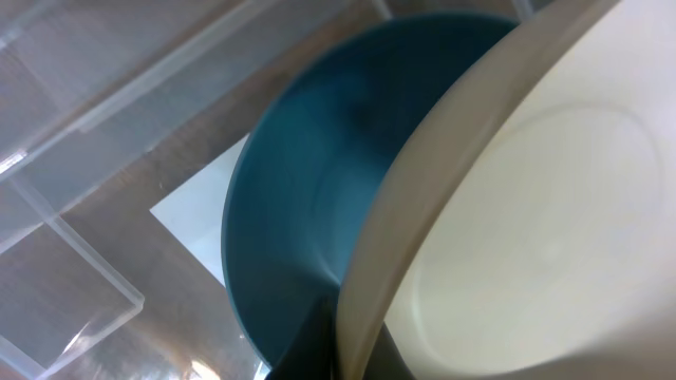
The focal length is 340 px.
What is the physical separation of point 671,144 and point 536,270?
0.063 metres

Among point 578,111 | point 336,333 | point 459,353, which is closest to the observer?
point 336,333

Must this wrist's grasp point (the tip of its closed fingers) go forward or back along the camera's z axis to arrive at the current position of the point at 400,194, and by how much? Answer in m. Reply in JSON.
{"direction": "back", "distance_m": 0.021}

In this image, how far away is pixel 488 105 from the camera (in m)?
0.064

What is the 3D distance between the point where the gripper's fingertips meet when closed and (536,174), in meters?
0.080

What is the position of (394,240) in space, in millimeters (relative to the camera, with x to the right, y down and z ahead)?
(12, 10, 68)

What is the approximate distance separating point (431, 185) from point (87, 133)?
18.7 cm

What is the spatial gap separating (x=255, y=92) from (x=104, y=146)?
0.277 feet

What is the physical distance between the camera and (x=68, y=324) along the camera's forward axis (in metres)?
0.196

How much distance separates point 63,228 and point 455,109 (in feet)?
0.688

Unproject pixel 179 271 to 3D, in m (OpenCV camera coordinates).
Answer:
(-0.092, 0.049, 0.201)

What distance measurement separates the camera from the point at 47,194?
7.07 inches

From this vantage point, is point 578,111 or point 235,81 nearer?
point 578,111

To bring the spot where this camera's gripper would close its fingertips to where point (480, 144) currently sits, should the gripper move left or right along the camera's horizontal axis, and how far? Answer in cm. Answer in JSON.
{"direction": "right", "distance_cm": 2.6}

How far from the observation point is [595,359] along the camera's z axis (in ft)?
0.500

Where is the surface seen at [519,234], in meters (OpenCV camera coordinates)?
(0.066, 0.016, 0.122)

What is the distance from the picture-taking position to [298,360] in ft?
0.207

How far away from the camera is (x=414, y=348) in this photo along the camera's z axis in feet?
0.419

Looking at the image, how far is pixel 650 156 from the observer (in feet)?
0.394

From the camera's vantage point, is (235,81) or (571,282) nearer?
(571,282)

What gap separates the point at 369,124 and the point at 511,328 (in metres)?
0.117

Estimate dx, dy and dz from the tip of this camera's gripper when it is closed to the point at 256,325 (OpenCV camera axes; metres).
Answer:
(-0.037, 0.030, 0.068)

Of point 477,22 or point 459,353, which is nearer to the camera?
point 459,353

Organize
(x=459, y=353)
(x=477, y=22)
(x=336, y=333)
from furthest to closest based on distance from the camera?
(x=477, y=22)
(x=459, y=353)
(x=336, y=333)

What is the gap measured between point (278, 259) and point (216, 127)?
8.0 centimetres

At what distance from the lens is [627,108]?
10.8cm

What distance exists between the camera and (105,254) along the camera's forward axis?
19.2 centimetres
